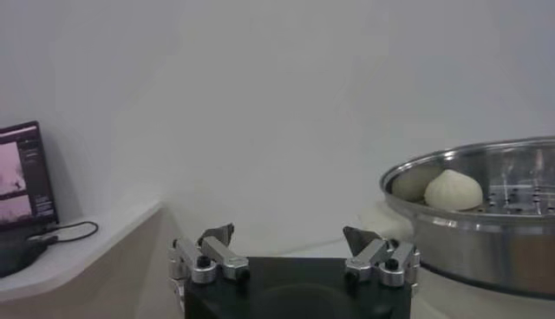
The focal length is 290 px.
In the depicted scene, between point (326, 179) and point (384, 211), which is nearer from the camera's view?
point (384, 211)

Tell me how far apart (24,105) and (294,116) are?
2.145ft

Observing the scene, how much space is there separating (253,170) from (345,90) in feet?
0.94

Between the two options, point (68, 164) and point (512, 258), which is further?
point (68, 164)

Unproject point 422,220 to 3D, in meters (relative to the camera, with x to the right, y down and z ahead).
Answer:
(0.151, 0.059, 0.296)

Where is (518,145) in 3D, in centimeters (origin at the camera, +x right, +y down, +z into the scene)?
(36.4, -2.9, 42.9)

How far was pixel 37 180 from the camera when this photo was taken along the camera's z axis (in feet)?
2.18

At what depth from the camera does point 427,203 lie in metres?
0.46

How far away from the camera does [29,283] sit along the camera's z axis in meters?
0.37

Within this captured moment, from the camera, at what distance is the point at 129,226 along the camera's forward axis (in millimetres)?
551

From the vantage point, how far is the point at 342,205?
2.309 ft

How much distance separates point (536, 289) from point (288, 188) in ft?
1.67

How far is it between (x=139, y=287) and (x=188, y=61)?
590mm

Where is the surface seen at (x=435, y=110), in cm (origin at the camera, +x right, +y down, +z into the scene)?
(37.3, -12.7, 67.1)

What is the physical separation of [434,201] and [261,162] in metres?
0.38

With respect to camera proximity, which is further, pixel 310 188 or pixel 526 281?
pixel 310 188

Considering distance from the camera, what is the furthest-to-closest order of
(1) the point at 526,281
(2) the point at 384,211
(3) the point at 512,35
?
(3) the point at 512,35 → (2) the point at 384,211 → (1) the point at 526,281

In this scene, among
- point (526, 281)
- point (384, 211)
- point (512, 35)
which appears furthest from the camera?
point (512, 35)

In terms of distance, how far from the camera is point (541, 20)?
641 millimetres

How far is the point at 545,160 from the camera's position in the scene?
1.350ft

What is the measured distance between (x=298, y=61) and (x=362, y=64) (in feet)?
0.49

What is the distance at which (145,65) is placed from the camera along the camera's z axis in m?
0.67

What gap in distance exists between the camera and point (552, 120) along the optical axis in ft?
2.19
